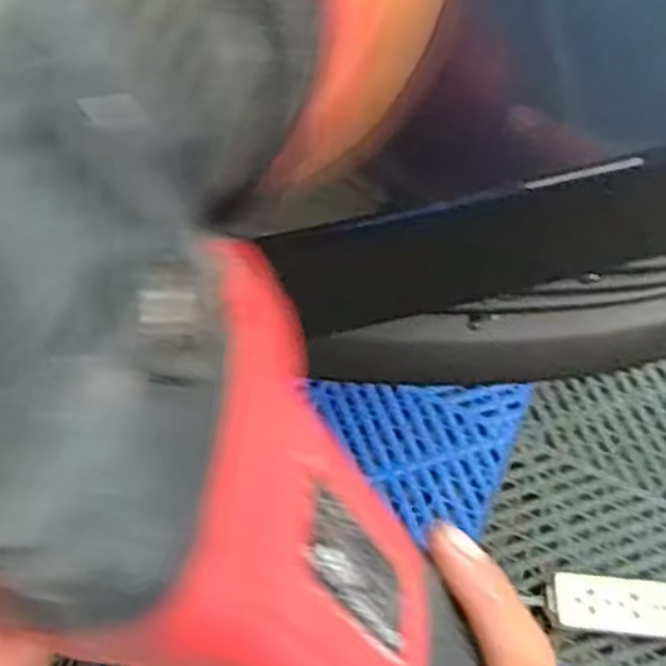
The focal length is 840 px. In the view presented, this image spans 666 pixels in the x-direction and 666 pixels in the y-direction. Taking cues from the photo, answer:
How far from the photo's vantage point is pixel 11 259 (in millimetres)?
105

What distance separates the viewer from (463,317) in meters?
0.396

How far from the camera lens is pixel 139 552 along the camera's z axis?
0.125m

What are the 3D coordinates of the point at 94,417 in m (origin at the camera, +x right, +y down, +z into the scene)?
(-0.034, 0.012, 0.116)

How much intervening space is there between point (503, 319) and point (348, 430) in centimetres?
50.3

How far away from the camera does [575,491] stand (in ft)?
2.964

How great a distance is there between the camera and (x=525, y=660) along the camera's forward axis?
23.6 cm

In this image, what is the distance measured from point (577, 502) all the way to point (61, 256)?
2.797 feet

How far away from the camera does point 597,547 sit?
34.44 inches

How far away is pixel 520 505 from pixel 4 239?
0.832m

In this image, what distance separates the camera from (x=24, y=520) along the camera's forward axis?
114 millimetres

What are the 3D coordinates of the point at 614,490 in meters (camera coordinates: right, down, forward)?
(0.275, 0.162, 0.911)

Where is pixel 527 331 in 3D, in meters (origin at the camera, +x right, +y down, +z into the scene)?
(0.083, 0.000, 0.399)

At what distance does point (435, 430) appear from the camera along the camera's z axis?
90.4 cm

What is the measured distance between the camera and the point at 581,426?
942mm
